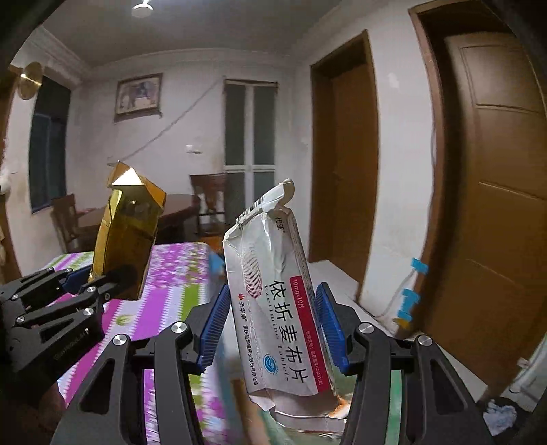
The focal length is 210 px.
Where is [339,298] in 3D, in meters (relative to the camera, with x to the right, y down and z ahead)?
(0.546, 0.536, 1.614)

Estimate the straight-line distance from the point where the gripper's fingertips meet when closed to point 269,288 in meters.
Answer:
0.04

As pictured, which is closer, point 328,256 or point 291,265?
point 291,265

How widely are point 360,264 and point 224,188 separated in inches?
65.31

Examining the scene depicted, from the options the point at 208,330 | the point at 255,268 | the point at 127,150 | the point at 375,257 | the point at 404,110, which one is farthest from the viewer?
the point at 127,150

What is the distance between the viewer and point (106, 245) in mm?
137

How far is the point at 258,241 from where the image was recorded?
103 millimetres

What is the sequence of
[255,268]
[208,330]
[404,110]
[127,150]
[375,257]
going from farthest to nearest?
[127,150]
[375,257]
[404,110]
[255,268]
[208,330]

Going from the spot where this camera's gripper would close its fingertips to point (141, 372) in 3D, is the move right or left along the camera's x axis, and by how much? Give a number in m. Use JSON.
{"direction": "left", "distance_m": 0.053}

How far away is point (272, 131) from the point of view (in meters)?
2.41

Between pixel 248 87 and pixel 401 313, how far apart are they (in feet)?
9.08

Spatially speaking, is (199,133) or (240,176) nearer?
(199,133)

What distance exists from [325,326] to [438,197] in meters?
1.12

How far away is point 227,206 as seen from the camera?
2.52 meters

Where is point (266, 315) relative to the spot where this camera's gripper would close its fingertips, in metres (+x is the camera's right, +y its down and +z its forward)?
(-0.004, 0.002, -0.037)

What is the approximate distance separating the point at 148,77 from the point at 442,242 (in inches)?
124.11

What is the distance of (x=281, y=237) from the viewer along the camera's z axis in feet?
0.32

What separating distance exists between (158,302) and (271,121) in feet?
8.26

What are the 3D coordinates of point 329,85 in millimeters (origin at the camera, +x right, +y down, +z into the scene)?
(595, -1572, 1770)

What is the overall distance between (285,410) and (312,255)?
2275mm

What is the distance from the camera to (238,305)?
10.6cm

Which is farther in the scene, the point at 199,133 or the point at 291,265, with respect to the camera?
the point at 199,133

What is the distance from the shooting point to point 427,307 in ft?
3.50

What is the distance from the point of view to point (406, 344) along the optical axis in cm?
6.3

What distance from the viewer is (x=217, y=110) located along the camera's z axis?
6.810ft

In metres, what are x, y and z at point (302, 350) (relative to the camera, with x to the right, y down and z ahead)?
(0.013, 0.051, 0.081)

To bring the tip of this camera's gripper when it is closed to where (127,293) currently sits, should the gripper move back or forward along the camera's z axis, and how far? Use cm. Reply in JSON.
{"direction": "forward", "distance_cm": 2.3}
